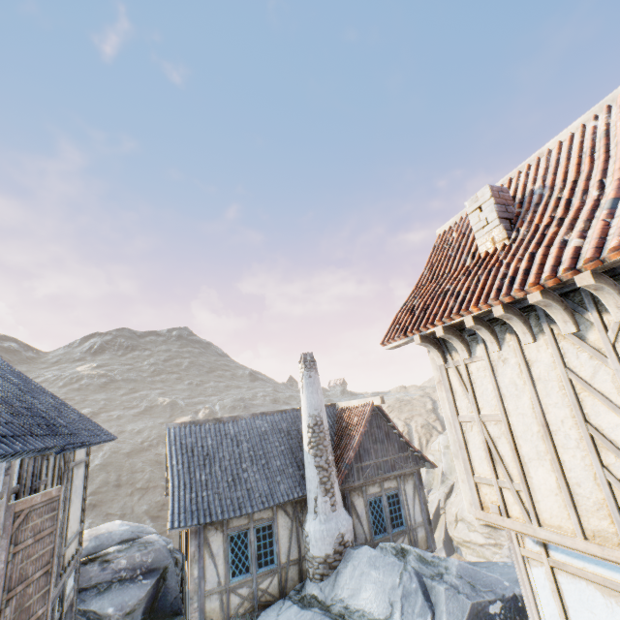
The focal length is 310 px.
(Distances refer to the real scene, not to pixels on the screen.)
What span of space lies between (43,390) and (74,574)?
5001 mm

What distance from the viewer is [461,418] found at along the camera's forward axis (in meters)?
5.14

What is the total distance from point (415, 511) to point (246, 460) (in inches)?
281

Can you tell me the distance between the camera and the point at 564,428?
3764mm

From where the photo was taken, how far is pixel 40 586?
14.6 ft

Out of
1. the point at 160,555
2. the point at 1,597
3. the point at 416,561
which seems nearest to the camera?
the point at 1,597

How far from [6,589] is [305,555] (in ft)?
29.0

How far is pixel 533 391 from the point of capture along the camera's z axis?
4062 millimetres

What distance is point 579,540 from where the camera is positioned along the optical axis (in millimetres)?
3574

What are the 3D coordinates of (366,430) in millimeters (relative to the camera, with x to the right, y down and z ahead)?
(2309, 4915, 12633)

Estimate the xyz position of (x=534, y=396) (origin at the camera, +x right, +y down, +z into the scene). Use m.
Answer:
(2.93, 1.13, 4.05)

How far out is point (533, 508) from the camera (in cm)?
407

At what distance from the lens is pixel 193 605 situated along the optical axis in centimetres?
920

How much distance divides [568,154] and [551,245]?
7.67ft

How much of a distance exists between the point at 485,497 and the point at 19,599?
6.59 metres

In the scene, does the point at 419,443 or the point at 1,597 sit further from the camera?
the point at 419,443

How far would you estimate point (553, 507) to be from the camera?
388 cm

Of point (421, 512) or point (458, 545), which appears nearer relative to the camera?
point (421, 512)

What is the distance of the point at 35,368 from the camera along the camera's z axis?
7919 cm

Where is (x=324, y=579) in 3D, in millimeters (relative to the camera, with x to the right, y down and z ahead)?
(440, 8445, 9703)

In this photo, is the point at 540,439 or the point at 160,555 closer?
the point at 540,439

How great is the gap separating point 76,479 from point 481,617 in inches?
416

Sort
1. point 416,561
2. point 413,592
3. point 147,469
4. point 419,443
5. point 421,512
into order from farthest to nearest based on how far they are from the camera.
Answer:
point 419,443, point 147,469, point 421,512, point 416,561, point 413,592
